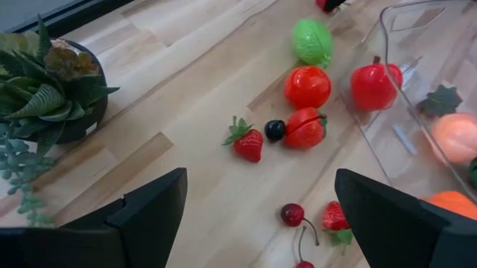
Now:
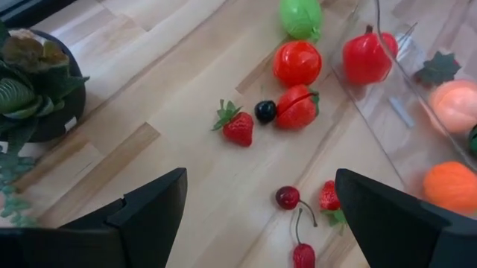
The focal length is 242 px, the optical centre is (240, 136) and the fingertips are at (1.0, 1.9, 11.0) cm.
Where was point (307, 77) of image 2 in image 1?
[317, 100]
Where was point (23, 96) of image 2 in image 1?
[56, 101]
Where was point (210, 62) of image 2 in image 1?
[225, 80]
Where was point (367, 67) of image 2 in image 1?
[374, 95]
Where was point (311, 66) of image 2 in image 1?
[321, 90]
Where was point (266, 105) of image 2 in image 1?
[276, 124]
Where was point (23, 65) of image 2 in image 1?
[60, 73]
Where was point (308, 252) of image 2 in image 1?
out of view
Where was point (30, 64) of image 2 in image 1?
[66, 73]
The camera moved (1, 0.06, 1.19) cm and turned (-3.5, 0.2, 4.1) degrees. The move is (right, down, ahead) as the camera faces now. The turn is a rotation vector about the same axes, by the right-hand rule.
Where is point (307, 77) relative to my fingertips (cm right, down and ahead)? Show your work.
Match in image 1: (317, 100)
Lens distortion: small
Without the rotation = (317, 100) rotated by (3.5, -0.2, -4.1) degrees = (314, 79)
Disparity in x = 314 - 307 = 7 px, too small to triangulate
Depth ≈ 26.4 cm
Right of the camera = (x - centre x) * depth / focal length = (307 - 240) * 26.4 / 242 = 7.3 cm
Down from the camera = (y - centre y) * depth / focal length = (77 - 136) * 26.4 / 242 = -6.4 cm
Offset = (right, down, depth) - fingertips = (7.3, -6.4, 26.4) - (1.0, 1.9, 11.0) = (6.3, -8.3, 15.4) cm
Between the fingers? no
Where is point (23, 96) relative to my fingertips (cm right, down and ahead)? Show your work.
Match in image 1: (56, 101)
Lens distortion: small
Without the rotation = (56, 101) rotated by (3.5, -0.2, -4.1) degrees = (50, 99)
Disparity in x = 50 - 23 = 27 px
Pixels from centre = 50 - 240 = -190 px
Depth = (focal length * move right - pixels from centre * move ahead) / disparity = (242 * 1 - (-190) * 1.19) / 27 = (242 - (-226.1)) / 27 = 468.1 / 27 = 17.3 cm
Right of the camera ≈ -15.7 cm
Down from the camera ≈ -2.9 cm
Offset = (right, down, depth) - fingertips = (-15.7, -2.9, 17.3) - (1.0, 1.9, 11.0) = (-16.7, -4.8, 6.3) cm
Between the fingers? no
